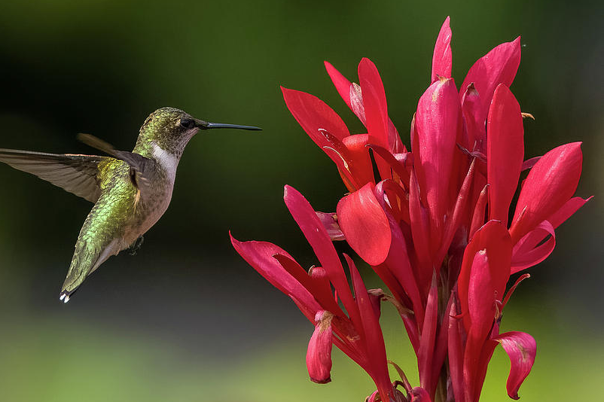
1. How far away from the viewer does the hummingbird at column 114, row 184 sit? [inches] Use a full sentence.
The camera depth at the hummingbird at column 114, row 184 is 12.1 inches.
